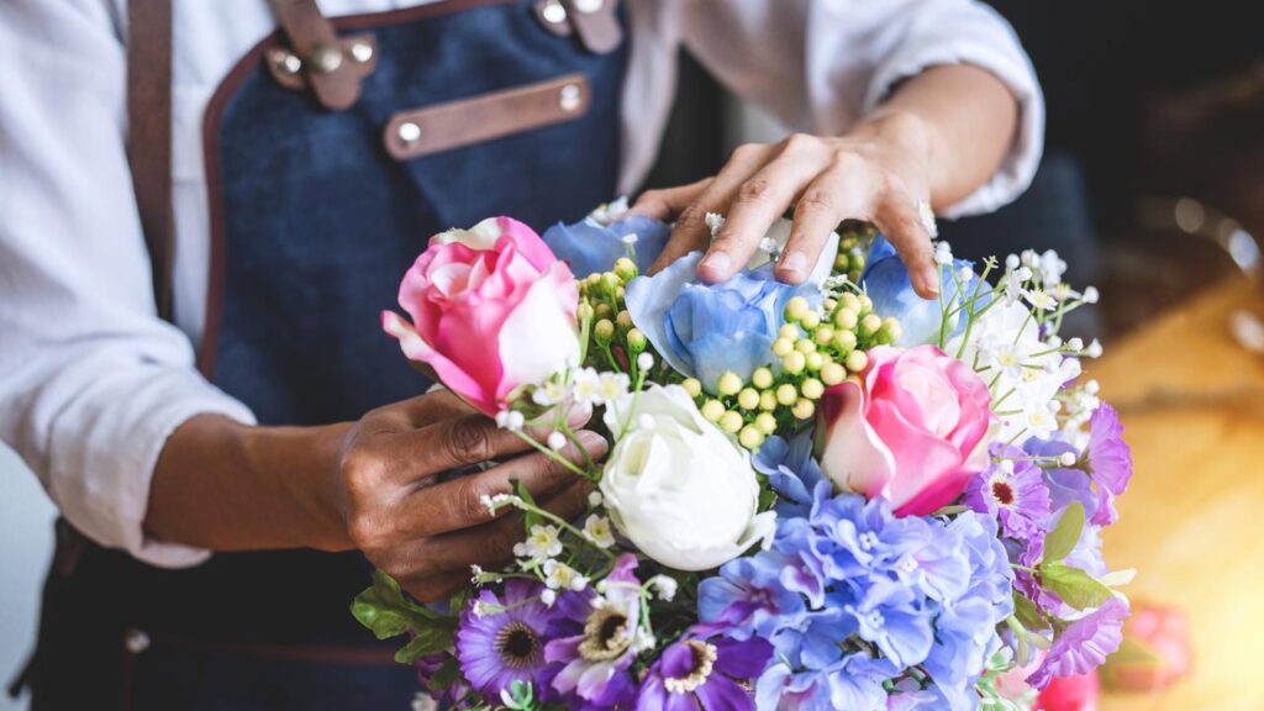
The distance from the camera to the yellow berry cluster @ (796, 368) comes out to 735 mm.
Relative to the camera, the blue hydrangea @ (863, 599) sits at a depth of 709 mm.
Comparing the spot at (484, 321) and the spot at (257, 125), the more distant object is the spot at (257, 125).
Between the spot at (590, 441) and the spot at (115, 349), the object deeper in the scene is the spot at (115, 349).
Between the yellow berry cluster @ (796, 368) and the blue hydrangea @ (863, 599), the distance is 101 mm.
Measured in 3D, the distance from the spot at (484, 321) to the spot at (590, 441) is 77 mm.
The real-world distance between the spot at (115, 349) and the spot at (257, 125) is approximately 165 mm.
